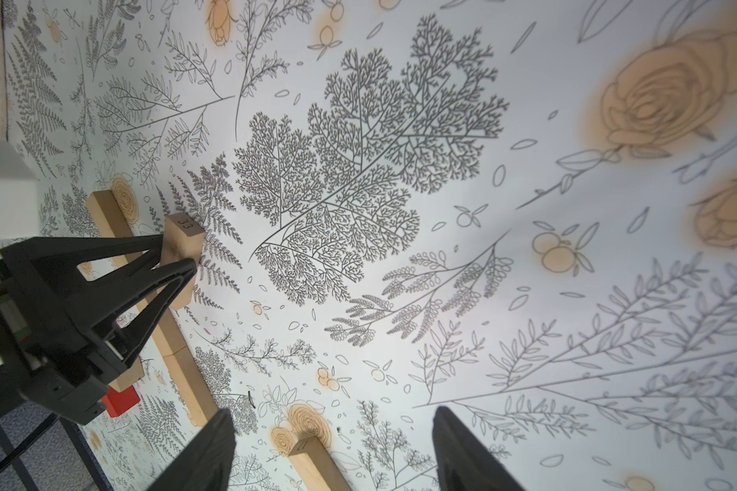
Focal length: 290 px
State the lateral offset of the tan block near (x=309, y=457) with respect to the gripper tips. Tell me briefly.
1.5 centimetres to the left, more or less.
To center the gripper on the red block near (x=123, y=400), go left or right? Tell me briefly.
left
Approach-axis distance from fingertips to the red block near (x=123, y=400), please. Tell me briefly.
19.2 centimetres along the approach axis.
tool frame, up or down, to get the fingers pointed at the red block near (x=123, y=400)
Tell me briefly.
It's down in the gripper's frame.
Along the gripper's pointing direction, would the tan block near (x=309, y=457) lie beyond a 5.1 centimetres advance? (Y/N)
Y
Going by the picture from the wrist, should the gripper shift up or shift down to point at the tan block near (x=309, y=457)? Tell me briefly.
Camera frame says down.
